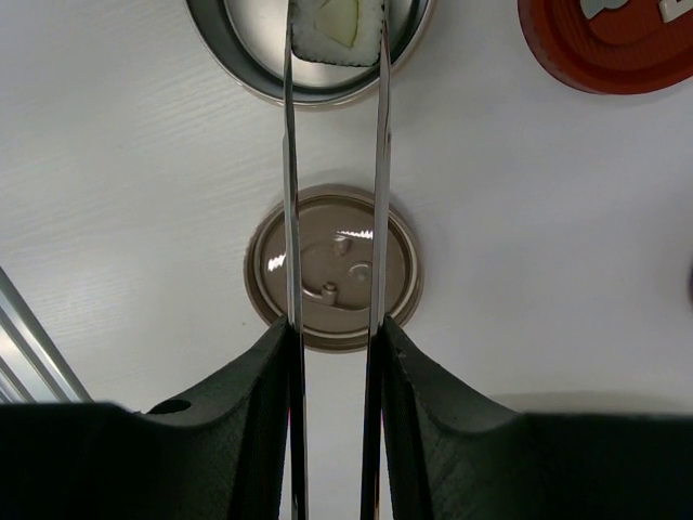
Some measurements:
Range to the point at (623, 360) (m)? about 0.309 m
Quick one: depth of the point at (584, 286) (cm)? about 28.5 cm
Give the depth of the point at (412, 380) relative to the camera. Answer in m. about 0.088 m
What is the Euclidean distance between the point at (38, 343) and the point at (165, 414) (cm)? about 34.0 cm
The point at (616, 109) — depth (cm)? about 23.7 cm
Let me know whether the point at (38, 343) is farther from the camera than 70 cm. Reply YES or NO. NO
